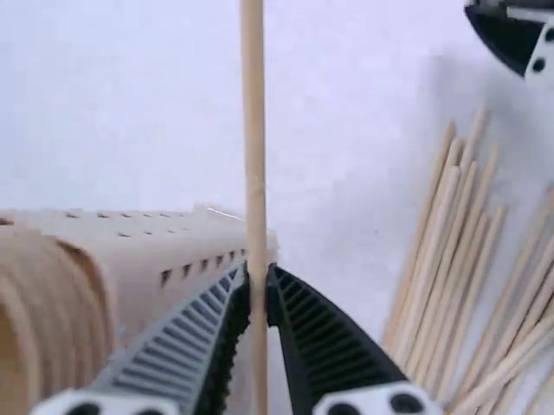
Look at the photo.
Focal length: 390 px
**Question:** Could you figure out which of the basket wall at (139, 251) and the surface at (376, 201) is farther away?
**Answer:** The surface at (376, 201)

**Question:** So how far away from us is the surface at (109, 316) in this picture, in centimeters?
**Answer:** 13 centimeters

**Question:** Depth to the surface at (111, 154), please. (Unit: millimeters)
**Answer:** 314 millimeters

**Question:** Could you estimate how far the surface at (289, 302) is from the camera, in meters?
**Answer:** 0.11 meters

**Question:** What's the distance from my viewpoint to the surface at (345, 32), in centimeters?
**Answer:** 25 centimeters

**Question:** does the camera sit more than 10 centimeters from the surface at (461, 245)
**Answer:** Yes

